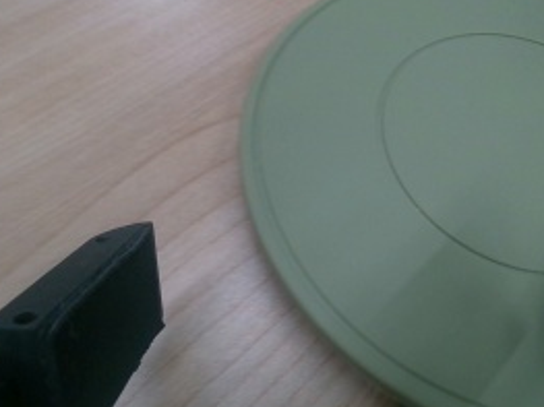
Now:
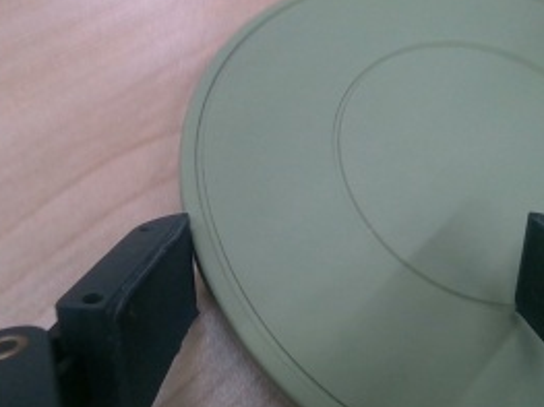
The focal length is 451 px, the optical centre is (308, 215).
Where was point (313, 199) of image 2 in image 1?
[364, 174]
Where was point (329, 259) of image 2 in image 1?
[381, 227]
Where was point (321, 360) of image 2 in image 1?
[378, 317]
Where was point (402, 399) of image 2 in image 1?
[454, 352]
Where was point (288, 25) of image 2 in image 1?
[332, 18]
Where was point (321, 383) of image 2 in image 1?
[379, 337]
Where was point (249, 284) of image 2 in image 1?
[309, 250]
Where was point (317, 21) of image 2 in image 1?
[359, 14]
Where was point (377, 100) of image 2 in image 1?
[418, 84]
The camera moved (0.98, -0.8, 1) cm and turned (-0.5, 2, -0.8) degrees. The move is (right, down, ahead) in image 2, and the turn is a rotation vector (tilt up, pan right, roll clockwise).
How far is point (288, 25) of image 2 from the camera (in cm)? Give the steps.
In image 1: (332, 18)
Lens distortion: small
Corrected for the turn = (332, 18) rotated by (0.5, -2, 0.8) degrees = (319, 14)
Parallax in x = 319 - 288 = 31 px
Pixels from centre = 319 - 308 = 11 px
Depth = (focal length × move right - pixels from centre × move ahead) / parallax = (451 × 0.98 - 11 × 1) / 31 = (441.98 - 11) / 31 = 430.98 / 31 = 13.9 cm
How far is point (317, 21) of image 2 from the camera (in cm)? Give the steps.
In image 1: (359, 14)
Lens distortion: small
Corrected for the turn = (359, 14) rotated by (0.5, -2, 0.8) degrees = (346, 11)
Parallax in x = 346 - 317 = 29 px
Pixels from centre = 346 - 308 = 38 px
Depth = (focal length × move right - pixels from centre × move ahead) / parallax = (451 × 0.98 - 38 × 1) / 29 = (441.98 - 38) / 29 = 403.98 / 29 = 13.9 cm
